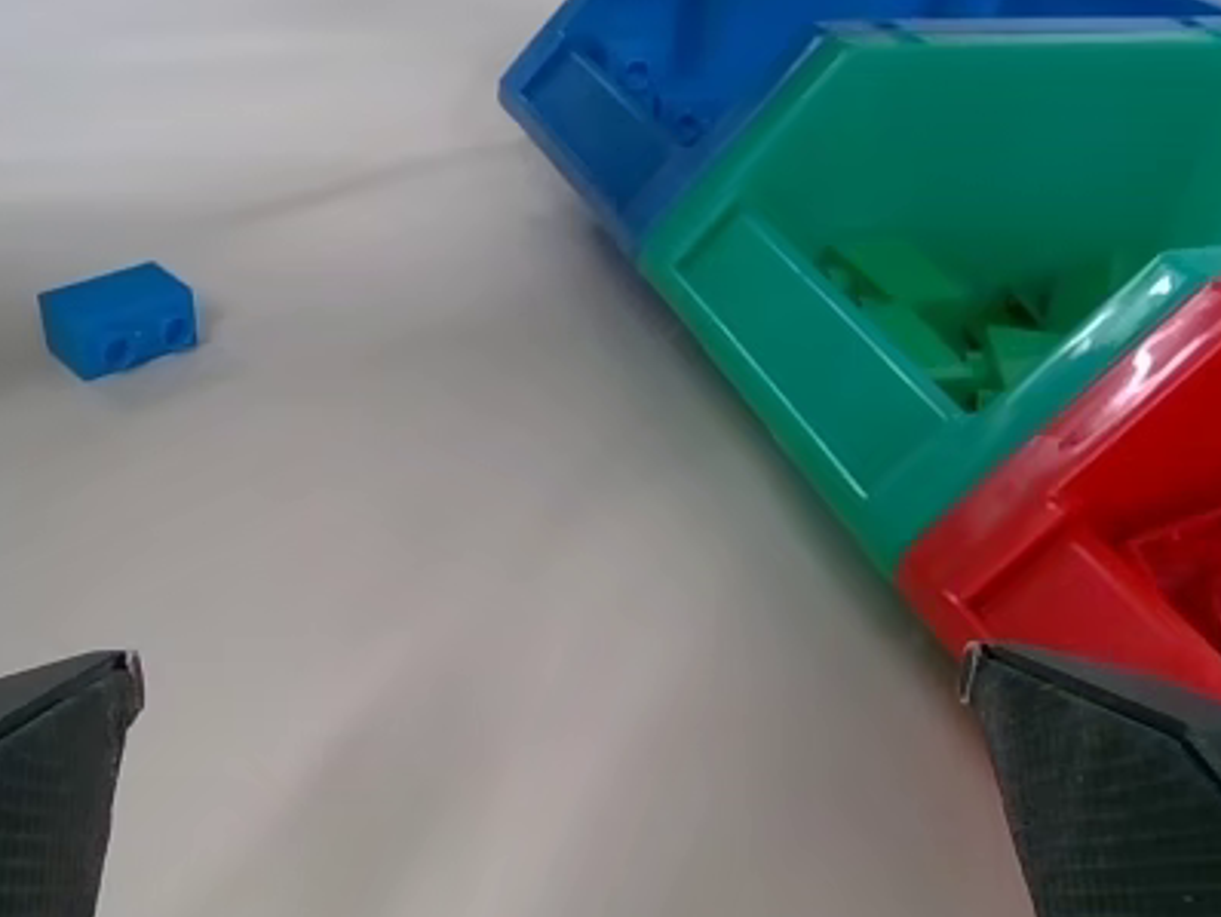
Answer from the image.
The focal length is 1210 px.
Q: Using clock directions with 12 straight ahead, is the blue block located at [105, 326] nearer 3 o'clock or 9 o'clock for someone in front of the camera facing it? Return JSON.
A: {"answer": "3 o'clock"}
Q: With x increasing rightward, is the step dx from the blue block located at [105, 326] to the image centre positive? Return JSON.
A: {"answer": "yes"}
